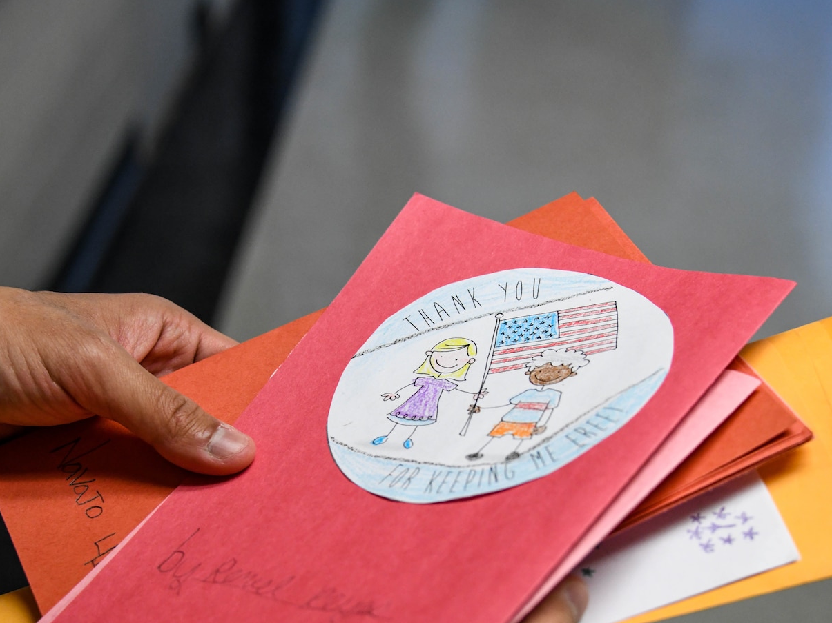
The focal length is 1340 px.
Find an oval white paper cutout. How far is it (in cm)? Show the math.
Pixel: (517, 371)
Opposite edges: (329, 446), (666, 319)
Apparent size = sqrt((666 - 329)**2 + (446 - 319)**2) = 360 px
Actual size ~ 10.0 cm
Distance = focal length * actual size / apparent size = 1340 * 10.0 / 360 = 37.2 cm
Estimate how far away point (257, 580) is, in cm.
35.0
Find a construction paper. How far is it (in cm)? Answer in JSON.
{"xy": [224, 392], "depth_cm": 41.2}
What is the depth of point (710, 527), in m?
0.349
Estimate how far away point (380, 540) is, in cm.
34.7
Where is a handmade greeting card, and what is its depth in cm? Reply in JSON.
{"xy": [349, 516], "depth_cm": 35.6}
